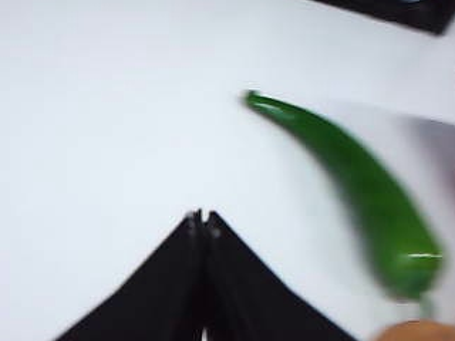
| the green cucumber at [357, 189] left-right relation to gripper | right |
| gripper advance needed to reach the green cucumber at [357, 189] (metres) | 0.195 |
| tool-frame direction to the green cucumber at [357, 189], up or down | down |
